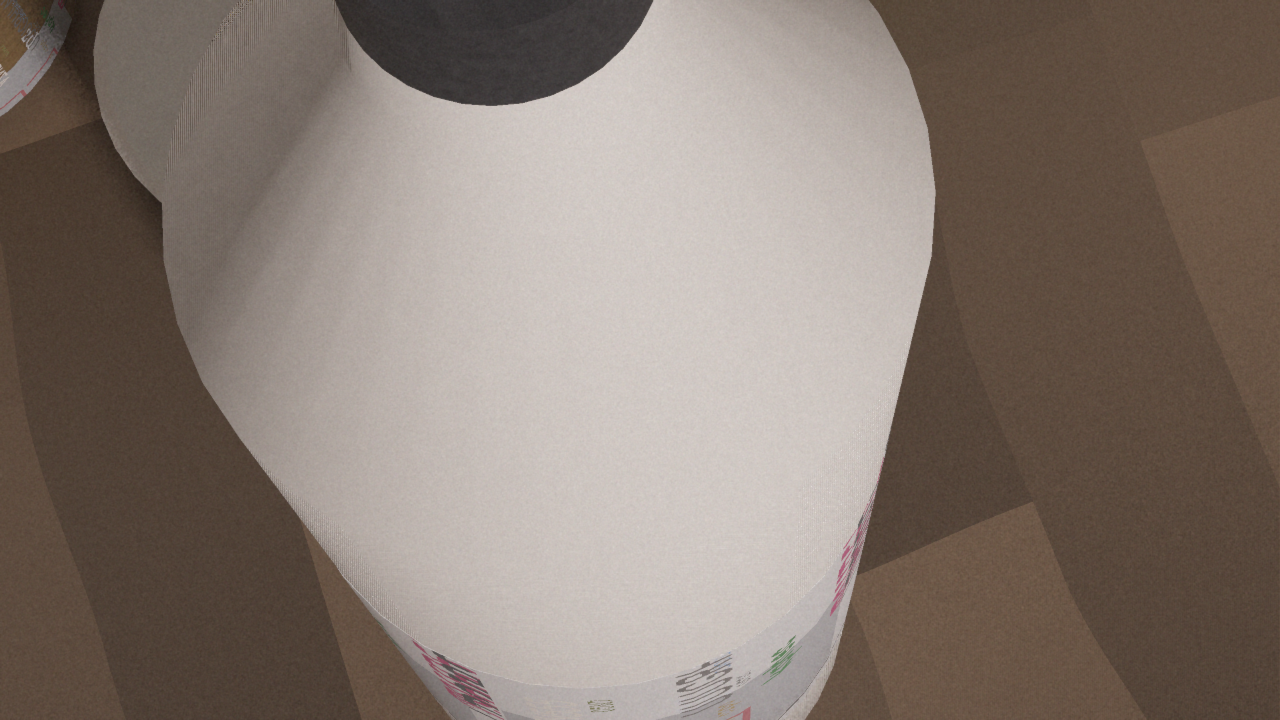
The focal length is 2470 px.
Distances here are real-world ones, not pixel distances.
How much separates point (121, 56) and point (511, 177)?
1.019 ft

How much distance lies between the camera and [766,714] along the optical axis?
42.7 cm

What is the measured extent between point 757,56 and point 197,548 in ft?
0.963

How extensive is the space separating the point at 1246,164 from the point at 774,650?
0.210 m

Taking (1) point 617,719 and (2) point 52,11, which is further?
(2) point 52,11

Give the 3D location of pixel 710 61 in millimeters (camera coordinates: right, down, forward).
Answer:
(7, -28, 234)

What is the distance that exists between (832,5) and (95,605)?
286mm

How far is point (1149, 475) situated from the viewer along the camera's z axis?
50.6cm

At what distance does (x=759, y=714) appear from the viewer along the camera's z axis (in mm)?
421

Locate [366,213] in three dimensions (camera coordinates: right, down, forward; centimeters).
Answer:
(-2.6, -1.4, 23.6)

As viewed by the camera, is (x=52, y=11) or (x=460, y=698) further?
(x=52, y=11)

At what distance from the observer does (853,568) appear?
1.284ft

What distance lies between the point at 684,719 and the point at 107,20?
0.713 feet

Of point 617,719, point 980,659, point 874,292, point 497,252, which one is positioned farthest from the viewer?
point 980,659

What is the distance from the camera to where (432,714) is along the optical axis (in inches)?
19.58

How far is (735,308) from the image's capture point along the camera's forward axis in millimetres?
249

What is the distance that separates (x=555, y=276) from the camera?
0.775ft

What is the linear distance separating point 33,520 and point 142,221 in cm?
6.8

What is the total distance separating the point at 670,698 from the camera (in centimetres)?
36.2

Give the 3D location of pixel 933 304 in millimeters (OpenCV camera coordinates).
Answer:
(62, -12, 518)

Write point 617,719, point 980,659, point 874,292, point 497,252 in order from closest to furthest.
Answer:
point 497,252 < point 874,292 < point 617,719 < point 980,659

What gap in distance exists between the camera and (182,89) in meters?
0.530

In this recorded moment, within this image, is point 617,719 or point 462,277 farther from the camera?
point 617,719
